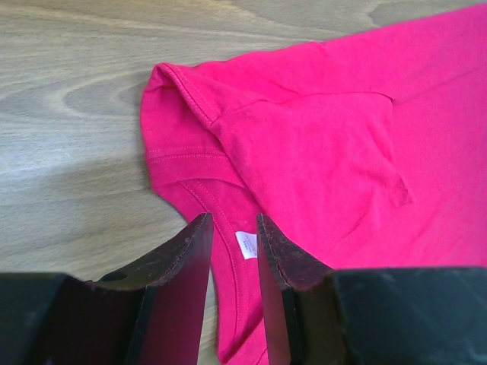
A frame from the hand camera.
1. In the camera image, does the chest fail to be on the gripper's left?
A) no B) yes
B) yes
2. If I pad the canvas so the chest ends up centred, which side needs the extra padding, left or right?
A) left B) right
B) right
